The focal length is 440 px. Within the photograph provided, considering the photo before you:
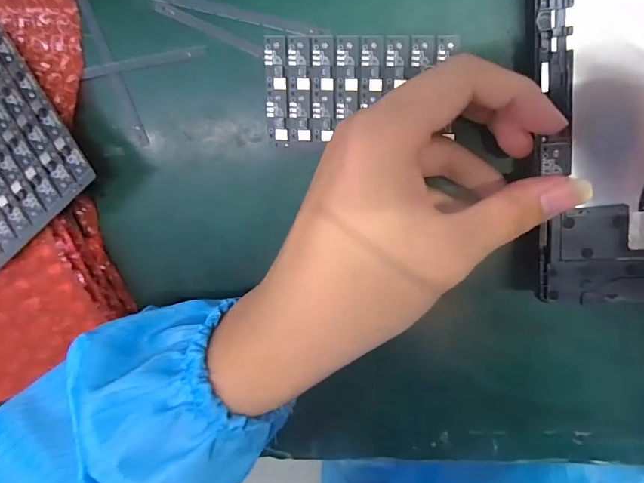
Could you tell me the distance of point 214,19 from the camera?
221 mm

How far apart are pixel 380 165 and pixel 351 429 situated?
7.24 inches

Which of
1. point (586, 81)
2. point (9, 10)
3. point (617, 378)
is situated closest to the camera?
point (586, 81)

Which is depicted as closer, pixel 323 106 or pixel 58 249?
pixel 323 106

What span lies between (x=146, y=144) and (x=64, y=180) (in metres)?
0.043

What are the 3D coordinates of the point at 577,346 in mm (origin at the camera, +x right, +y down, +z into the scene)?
(135, 55, 217)

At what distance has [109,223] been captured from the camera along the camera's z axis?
271 mm

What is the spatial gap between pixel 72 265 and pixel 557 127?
254mm

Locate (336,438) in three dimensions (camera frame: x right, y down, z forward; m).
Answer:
(0.011, 0.120, 0.275)

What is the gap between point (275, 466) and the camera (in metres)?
1.211

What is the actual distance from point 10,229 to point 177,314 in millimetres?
105

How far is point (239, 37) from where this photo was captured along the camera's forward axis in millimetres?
219

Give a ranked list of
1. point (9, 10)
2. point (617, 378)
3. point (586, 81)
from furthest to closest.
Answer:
point (9, 10) > point (617, 378) > point (586, 81)

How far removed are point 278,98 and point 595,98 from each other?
0.147 metres

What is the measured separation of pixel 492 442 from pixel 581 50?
209 millimetres

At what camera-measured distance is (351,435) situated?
10.69 inches

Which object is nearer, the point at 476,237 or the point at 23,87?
the point at 476,237

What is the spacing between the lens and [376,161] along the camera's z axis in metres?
0.154

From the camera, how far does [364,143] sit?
0.154 m

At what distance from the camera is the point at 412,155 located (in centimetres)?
15.7

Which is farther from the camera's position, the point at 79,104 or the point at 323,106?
the point at 79,104

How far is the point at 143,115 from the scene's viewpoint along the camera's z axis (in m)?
0.247

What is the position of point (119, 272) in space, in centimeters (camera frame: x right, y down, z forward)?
(-11.5, 1.7, 27.4)
